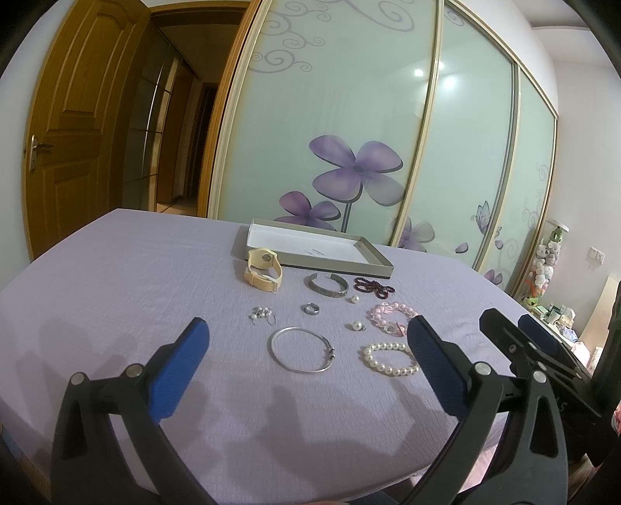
Where along the depth axis is the point at 356,169, counting from the camera?
0.925 m.
What depth would a depth sensor at the camera report for the point at 373,226?
1.047 m.
Distance of the point at 506,340 from camera < 0.21 m? Yes or no?
Yes.
Is the point at 442,172 located more distant from the camera compared to the point at 460,334? Yes or no?
Yes.
